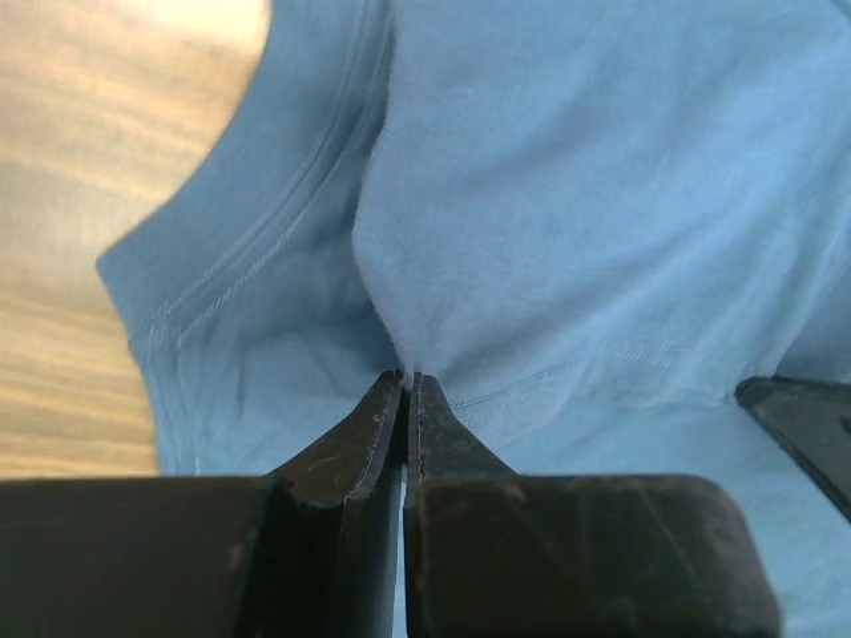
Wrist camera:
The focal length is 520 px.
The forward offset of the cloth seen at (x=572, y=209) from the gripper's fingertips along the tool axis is 55 millimetres.
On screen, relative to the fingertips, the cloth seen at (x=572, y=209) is higher.
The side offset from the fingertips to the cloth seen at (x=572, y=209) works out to 53 millimetres right.
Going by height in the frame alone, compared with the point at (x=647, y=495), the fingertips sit higher.
